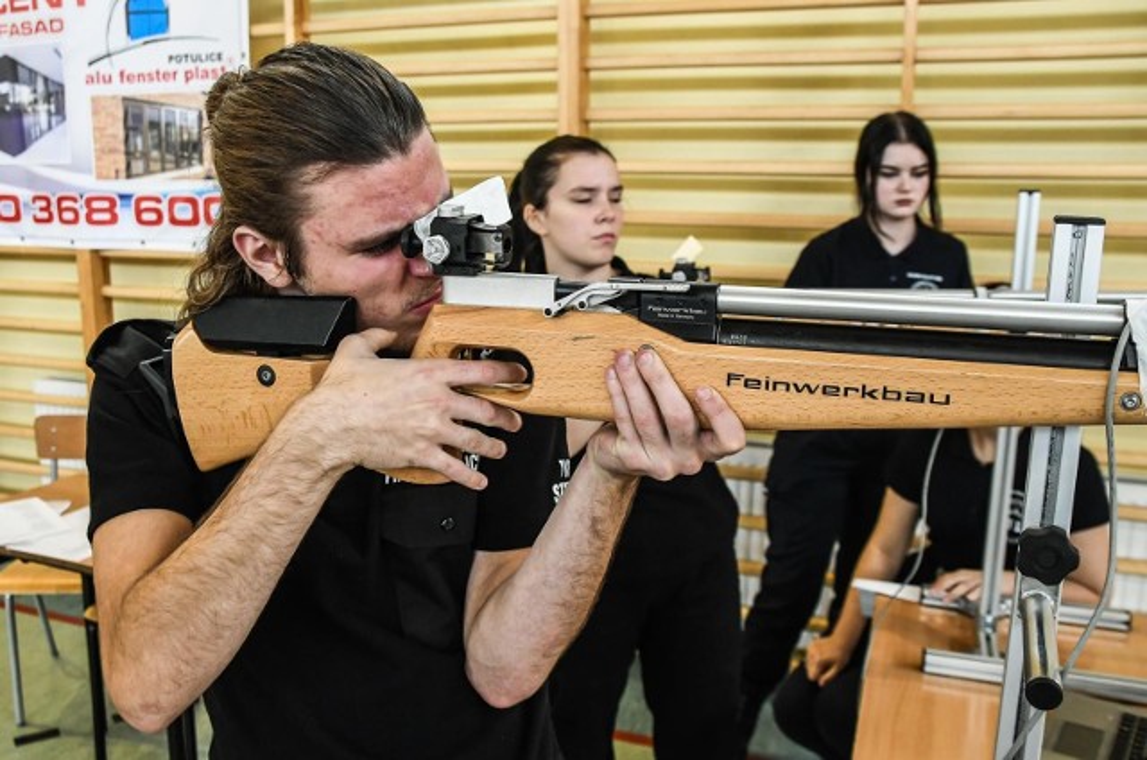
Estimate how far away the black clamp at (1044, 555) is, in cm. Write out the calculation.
Opposite edges: (1016, 555), (1079, 555)
Real size ≈ 5.2 cm
Apparent size = 1079 - 1016 = 63 px
Focal length ≈ 900 px
Distance = focal length * real size / apparent size = 900 * 5.2 / 63 = 74.3 cm
